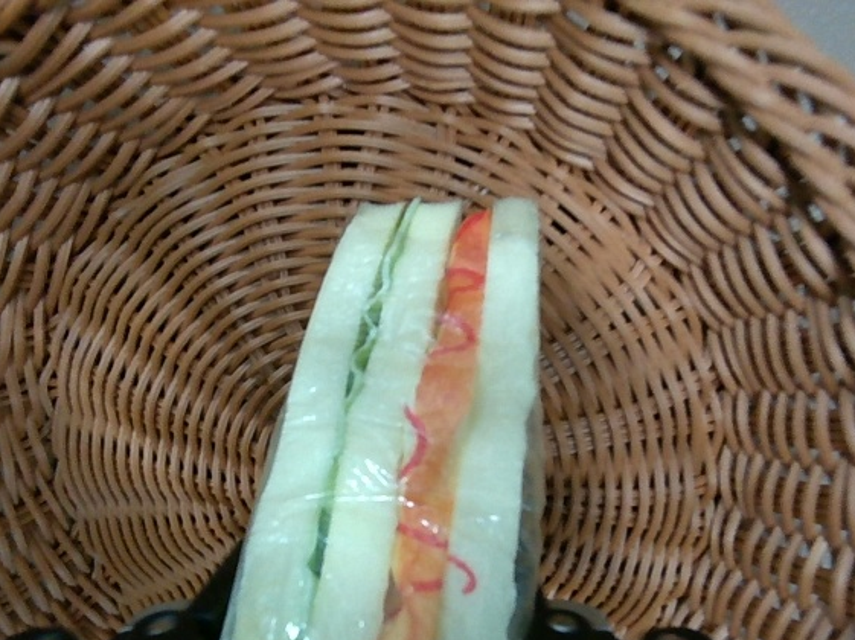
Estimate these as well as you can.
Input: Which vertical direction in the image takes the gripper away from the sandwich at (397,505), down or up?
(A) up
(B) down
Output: B
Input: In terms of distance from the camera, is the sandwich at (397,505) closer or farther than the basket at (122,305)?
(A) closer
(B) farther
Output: A
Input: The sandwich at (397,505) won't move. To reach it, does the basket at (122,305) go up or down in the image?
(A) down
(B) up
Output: A
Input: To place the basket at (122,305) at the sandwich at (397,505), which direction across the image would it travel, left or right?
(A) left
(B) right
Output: B
